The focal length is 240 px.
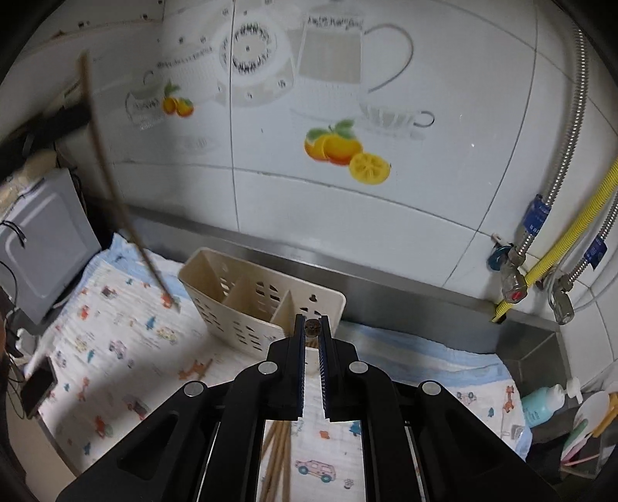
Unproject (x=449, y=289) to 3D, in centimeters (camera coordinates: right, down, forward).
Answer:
(21.7, 4.1, 31.8)

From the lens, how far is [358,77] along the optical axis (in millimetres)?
178

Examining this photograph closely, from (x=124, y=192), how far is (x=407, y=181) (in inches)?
21.56

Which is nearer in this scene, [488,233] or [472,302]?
[488,233]

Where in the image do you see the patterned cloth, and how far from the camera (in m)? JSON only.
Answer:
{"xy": [116, 347], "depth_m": 0.301}

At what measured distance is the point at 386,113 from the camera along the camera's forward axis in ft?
0.645

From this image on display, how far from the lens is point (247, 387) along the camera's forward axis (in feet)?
0.222

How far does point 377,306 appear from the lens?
35.1 centimetres

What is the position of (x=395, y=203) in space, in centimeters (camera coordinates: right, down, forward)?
(10.3, -7.0, 26.3)

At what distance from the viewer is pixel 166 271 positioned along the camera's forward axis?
16.38 inches

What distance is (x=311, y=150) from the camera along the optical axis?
249mm

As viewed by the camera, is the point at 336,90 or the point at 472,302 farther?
the point at 472,302

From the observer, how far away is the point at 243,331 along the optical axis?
26.9 cm

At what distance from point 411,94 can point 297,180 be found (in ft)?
0.557

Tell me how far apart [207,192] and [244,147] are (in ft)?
0.353

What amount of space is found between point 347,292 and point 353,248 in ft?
0.223

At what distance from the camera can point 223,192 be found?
328 millimetres

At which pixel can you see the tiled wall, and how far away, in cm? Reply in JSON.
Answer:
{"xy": [347, 212], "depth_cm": 29.2}

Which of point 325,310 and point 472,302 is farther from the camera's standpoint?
point 472,302

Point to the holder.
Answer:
(238, 305)
